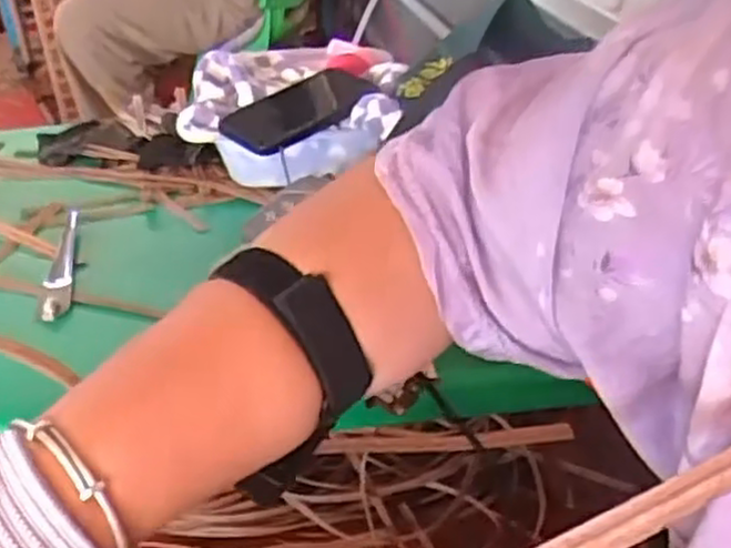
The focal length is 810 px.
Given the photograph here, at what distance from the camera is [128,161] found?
2.886 ft

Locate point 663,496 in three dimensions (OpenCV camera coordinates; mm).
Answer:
(89, 66, 245)

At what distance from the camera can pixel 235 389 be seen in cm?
29.9

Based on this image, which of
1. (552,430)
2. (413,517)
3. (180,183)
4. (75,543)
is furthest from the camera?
(413,517)

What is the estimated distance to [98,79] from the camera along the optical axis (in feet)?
5.261

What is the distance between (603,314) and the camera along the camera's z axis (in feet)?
0.994

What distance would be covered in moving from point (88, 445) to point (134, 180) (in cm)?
61.9

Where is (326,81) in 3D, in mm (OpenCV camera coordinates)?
(-39, -191, 805)

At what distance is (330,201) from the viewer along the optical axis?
14.20 inches

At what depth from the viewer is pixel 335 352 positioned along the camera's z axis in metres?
0.328

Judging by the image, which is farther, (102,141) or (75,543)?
(102,141)

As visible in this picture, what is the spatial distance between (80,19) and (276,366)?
1358 mm

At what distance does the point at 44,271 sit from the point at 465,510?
0.604 m

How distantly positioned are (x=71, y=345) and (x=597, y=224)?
50.0 cm

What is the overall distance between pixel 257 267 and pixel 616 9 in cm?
78.2

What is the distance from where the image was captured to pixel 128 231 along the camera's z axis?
30.76 inches

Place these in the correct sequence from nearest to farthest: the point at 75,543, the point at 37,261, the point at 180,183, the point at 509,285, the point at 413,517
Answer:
the point at 75,543 → the point at 509,285 → the point at 37,261 → the point at 180,183 → the point at 413,517

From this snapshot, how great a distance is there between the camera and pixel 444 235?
33.2 cm

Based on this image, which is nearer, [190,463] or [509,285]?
[190,463]

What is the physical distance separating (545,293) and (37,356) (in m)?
0.273

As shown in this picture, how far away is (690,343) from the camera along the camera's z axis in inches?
11.23

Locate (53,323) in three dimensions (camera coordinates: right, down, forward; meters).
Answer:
(-0.258, 0.041, 0.664)
